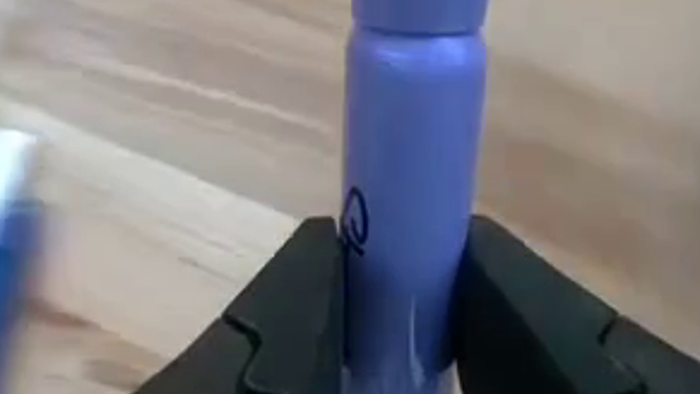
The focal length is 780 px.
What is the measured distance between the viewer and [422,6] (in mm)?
78

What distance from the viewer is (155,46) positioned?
19.6cm

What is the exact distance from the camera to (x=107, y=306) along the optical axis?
19.9cm

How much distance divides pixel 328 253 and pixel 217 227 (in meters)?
0.104

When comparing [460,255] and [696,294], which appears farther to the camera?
[696,294]

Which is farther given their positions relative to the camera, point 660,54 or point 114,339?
point 114,339

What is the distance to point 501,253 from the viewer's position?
93 mm

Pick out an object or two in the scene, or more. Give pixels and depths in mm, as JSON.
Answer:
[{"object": "purple marker", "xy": [414, 42], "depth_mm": 80}]

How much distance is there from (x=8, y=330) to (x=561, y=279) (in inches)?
6.40

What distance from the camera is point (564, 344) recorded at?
71 millimetres

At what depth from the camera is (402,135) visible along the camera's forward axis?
0.083m

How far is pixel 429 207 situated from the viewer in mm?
87

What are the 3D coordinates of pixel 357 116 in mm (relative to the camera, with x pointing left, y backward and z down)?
(-1, -86, -9)

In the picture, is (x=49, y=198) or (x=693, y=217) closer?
(x=693, y=217)

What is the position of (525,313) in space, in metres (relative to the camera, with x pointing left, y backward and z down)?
(-0.017, -0.077, 0.011)

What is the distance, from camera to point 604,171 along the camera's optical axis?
174 mm

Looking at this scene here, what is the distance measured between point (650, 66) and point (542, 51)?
0.023 metres

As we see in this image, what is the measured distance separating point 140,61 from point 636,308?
13.1cm
